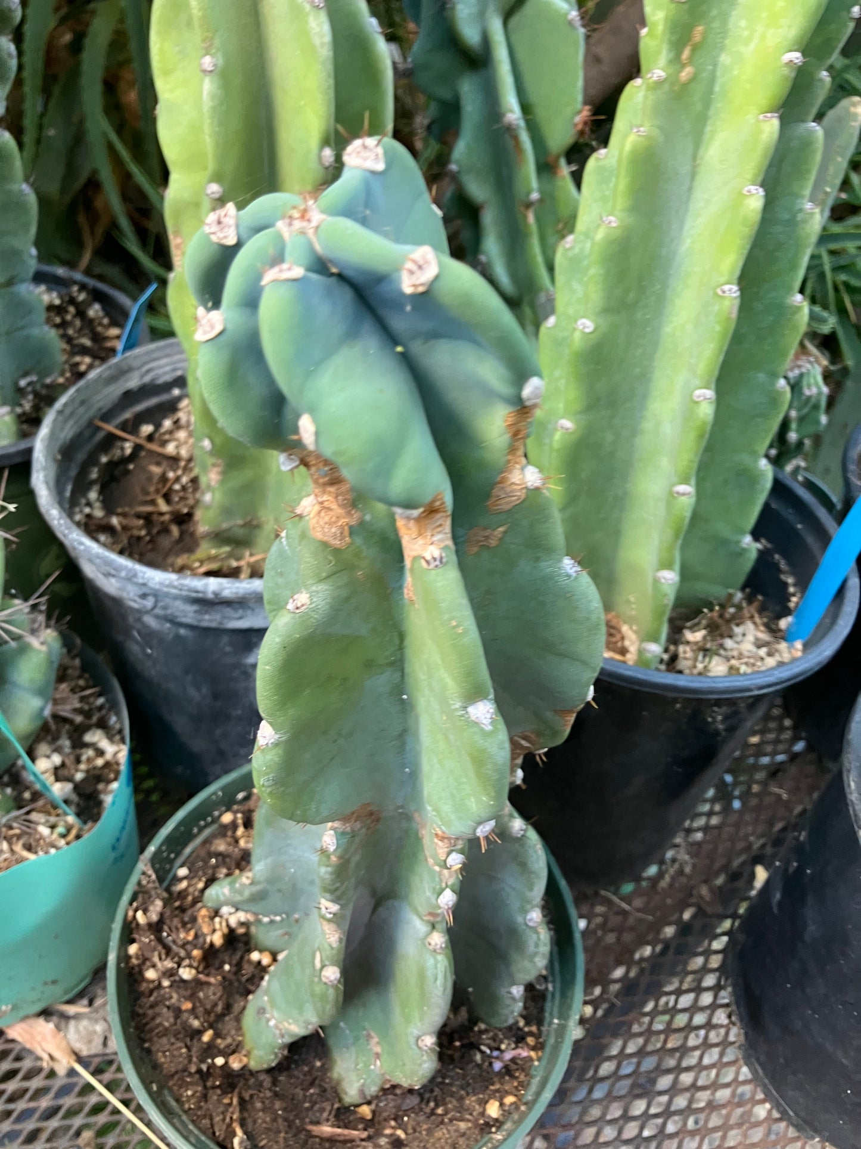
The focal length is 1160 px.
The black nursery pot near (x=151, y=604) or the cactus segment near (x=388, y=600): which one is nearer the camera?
cactus segment
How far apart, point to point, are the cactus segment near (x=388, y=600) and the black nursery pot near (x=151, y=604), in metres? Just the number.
0.183
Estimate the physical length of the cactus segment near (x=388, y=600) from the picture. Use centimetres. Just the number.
22.8
